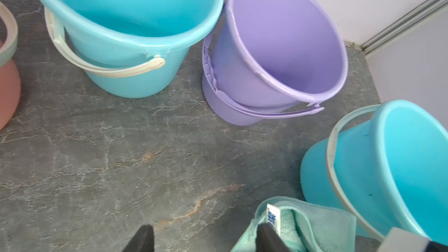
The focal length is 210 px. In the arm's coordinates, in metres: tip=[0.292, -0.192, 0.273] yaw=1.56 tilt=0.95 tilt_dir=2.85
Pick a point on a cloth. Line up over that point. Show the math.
Cloth: pixel (329, 230)
Spot straight below the gripper: (138, 224)
Offset right in the picture ~ 0.185 m
Offset up in the picture ~ -0.004 m
Picture right, in the arm's axes = (cos(yaw), sin(yaw)) = (cos(1.56), sin(1.56)) = (0.011, 1.000)
Picture up, in the arm's axes = (-sin(yaw), cos(yaw)) = (-1.000, 0.011)
Move = offset right * picture right + offset up * picture up = 0.185 * (0.011, 1.000) + (-0.004) * (-1.000, 0.011) = (0.006, 0.185) m
Target = tip + move = (0.292, -0.192) + (0.006, 0.185) = (0.298, -0.007) m
Distance to move = sqrt(0.006**2 + 0.185**2) = 0.185 m
Lined up already (within 0.02 m)? 0.185 >= 0.02, so no
